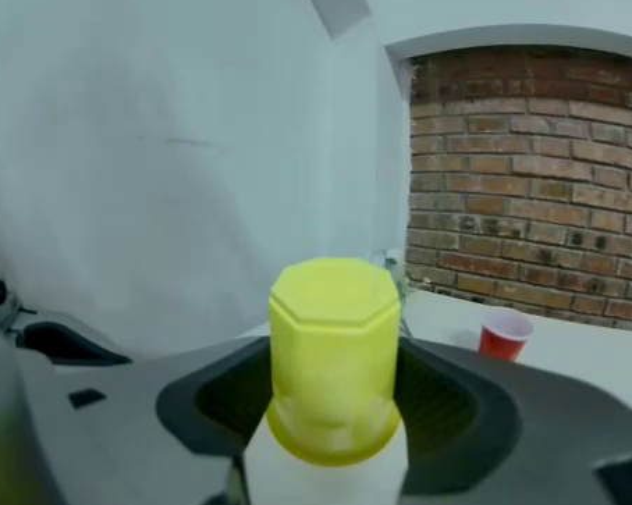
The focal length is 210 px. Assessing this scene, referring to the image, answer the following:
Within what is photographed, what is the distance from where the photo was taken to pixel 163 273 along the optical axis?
311 millimetres

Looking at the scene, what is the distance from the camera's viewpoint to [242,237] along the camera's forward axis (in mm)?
411

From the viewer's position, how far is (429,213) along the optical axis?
23.19 inches

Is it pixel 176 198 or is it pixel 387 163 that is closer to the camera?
pixel 176 198

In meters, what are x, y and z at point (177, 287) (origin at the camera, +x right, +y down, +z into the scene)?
(-0.239, 0.062, 0.331)

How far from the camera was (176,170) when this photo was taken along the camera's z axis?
0.297m

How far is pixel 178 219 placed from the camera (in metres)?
0.317

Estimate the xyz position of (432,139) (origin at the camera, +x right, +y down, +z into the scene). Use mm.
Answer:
(352, -342, 530)

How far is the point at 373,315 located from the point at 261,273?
416 millimetres

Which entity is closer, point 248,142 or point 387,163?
point 248,142

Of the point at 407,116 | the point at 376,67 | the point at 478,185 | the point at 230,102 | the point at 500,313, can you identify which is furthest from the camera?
the point at 407,116

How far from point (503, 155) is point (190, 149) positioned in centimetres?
73.7

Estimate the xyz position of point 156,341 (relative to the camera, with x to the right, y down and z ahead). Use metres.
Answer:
(-0.278, 0.158, 0.310)

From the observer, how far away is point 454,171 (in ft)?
1.680

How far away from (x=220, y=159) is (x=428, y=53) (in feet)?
2.163

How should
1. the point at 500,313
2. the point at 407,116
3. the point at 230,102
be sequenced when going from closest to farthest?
the point at 500,313 → the point at 230,102 → the point at 407,116

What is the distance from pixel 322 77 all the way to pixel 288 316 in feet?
2.123

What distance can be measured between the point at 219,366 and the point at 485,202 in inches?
26.53

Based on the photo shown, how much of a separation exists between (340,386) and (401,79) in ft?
2.559

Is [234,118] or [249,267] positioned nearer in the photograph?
[234,118]

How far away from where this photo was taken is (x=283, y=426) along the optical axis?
85 millimetres

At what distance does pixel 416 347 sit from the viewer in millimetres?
76

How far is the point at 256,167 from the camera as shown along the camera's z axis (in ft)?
1.324
